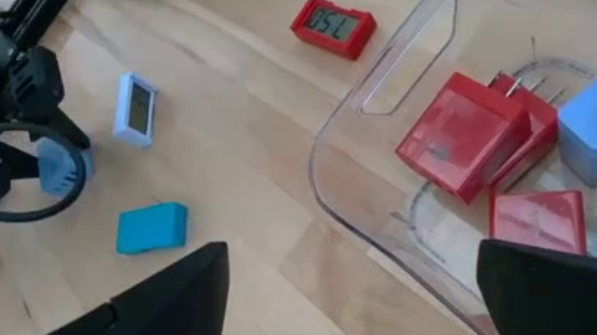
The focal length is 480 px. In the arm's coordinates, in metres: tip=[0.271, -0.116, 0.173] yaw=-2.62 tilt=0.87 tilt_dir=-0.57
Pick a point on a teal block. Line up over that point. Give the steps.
Teal block: at (152, 227)
Spot straight below the gripper: (495, 327)
Gap right in the picture ≈ -0.249 m
Gap up in the picture ≈ 0.085 m
Picture right, in the arm's axes = (cos(yaw), sin(yaw)) = (cos(-2.62), sin(-2.62)) = (-0.867, -0.498)
Picture up, in the arm's axes = (-sin(yaw), cos(yaw)) = (0.498, -0.867)
Move = gap right × picture right + gap up × picture up = -0.249 × (-0.867, -0.498) + 0.085 × (0.498, -0.867) = (0.258, 0.050) m
Target = tip + move = (0.271, -0.116) + (0.258, 0.050) = (0.529, -0.066) m
Distance to move = √(0.258² + 0.050²) = 0.263 m
Lined up before moving (within 0.02 m)? 0.263 ≥ 0.02, so no
